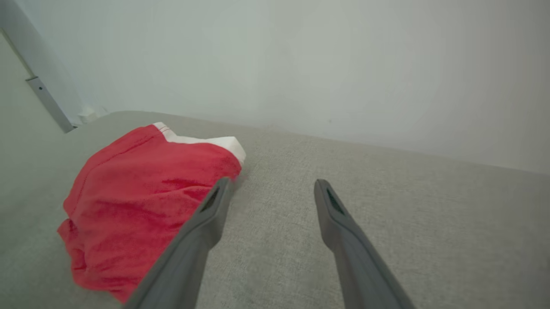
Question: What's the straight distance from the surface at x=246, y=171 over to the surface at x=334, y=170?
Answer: I get 0.118 m.

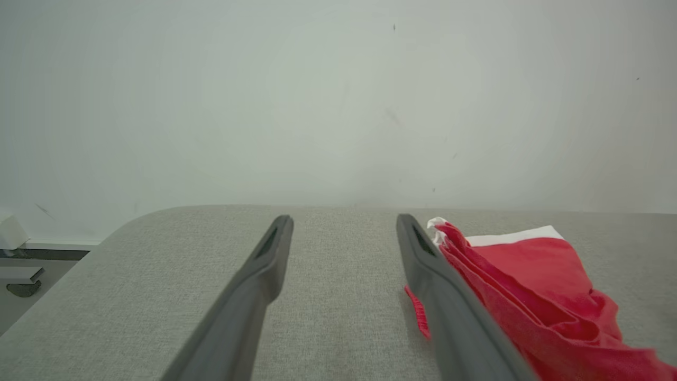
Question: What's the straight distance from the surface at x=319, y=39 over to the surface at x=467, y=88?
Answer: I get 0.318 m.

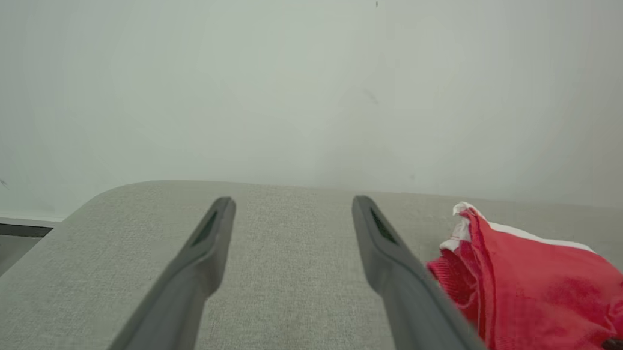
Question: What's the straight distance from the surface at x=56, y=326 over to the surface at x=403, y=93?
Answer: I get 0.628 m.

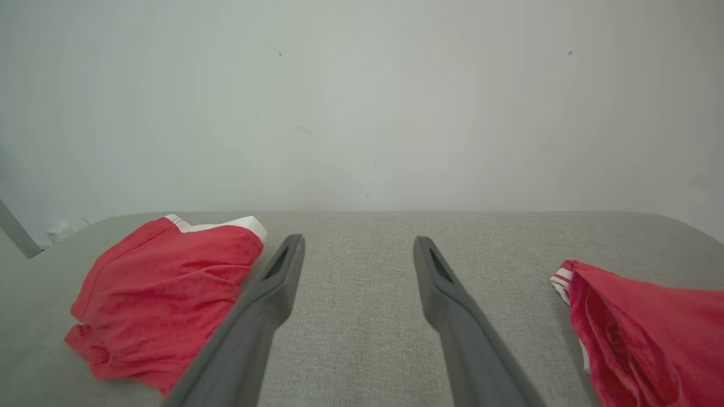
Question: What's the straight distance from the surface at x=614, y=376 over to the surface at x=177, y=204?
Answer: I get 0.997 m.

